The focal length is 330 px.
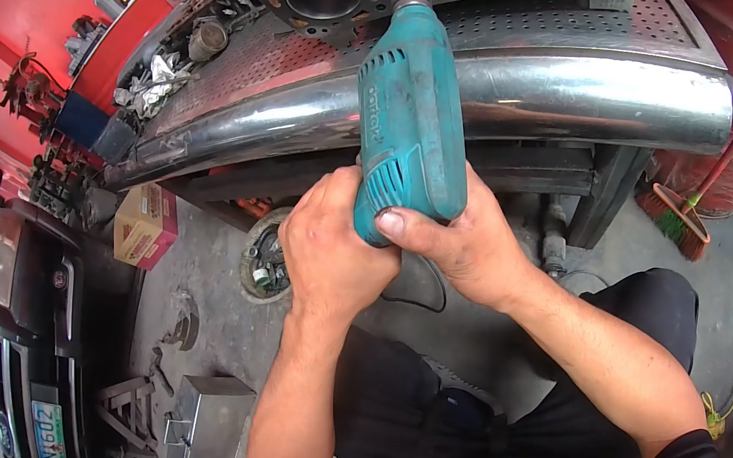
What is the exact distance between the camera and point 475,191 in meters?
0.219

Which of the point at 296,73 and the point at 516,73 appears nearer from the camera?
the point at 516,73

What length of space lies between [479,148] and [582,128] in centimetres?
23.6

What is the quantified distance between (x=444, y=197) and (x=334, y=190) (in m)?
0.082

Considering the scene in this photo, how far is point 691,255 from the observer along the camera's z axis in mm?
525

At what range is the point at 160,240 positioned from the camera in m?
1.423

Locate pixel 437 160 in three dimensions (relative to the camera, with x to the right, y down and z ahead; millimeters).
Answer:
(40, -40, 184)

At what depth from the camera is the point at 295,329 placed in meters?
0.251

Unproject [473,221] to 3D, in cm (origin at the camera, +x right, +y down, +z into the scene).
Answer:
(7.1, -0.5, 21.5)

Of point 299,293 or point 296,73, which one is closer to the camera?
point 299,293

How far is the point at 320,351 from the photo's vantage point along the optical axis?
245 millimetres

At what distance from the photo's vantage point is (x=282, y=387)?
24.8 cm

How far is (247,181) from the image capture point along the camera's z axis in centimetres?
88.1

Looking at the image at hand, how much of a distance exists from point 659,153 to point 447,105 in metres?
0.724

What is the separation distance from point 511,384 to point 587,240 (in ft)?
1.289

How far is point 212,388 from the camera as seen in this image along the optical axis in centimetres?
84.8

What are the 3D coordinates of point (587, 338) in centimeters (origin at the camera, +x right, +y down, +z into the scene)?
(16.3, 8.2, 19.8)

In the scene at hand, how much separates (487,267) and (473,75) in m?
0.171

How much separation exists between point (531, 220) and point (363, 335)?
53.1 cm

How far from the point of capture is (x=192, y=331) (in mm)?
1166
